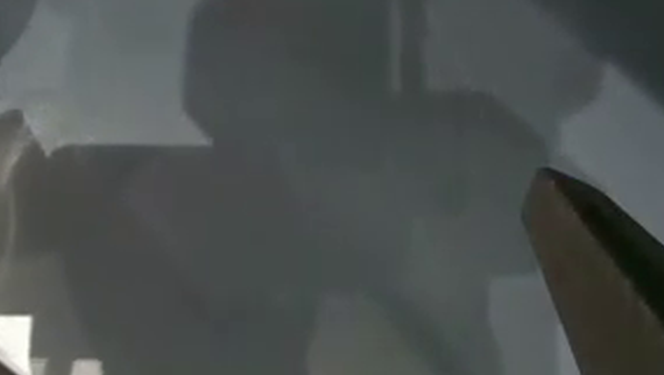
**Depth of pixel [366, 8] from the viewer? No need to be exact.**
Somewhere near 17 cm.

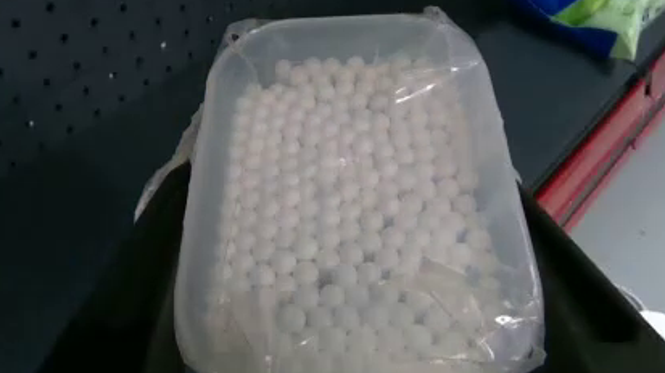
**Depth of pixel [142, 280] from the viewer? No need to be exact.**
Somewhere near 9 cm.

